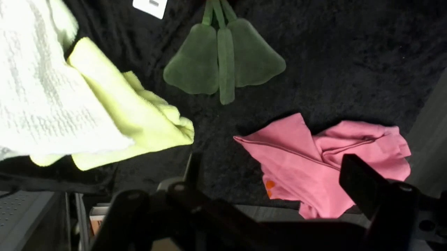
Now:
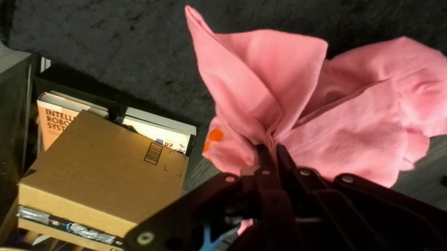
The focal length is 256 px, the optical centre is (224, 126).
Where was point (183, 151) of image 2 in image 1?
hidden
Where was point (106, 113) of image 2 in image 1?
hidden
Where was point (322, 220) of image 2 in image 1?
on the gripper
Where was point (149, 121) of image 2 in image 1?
hidden
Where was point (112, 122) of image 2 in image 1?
hidden
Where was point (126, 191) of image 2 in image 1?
out of view
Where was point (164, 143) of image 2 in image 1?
hidden
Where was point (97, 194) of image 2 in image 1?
out of view
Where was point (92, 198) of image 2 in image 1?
out of view
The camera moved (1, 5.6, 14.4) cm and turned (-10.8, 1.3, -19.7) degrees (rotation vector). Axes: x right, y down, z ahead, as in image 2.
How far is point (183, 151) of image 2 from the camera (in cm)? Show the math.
Match in image 1: hidden, so can't triangulate
Depth ~ 78.5 cm
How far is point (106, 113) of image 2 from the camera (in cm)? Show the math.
Match in image 1: hidden, so can't triangulate
Depth ~ 72.3 cm
